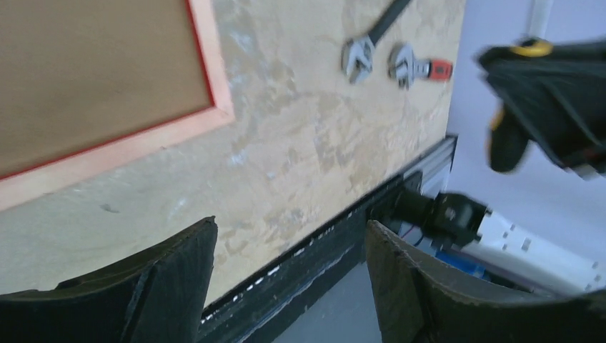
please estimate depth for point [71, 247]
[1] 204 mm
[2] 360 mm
1
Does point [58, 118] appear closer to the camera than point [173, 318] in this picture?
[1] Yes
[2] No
2
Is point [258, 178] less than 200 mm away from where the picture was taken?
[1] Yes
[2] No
2
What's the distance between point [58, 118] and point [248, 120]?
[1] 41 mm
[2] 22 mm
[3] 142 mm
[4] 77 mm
3
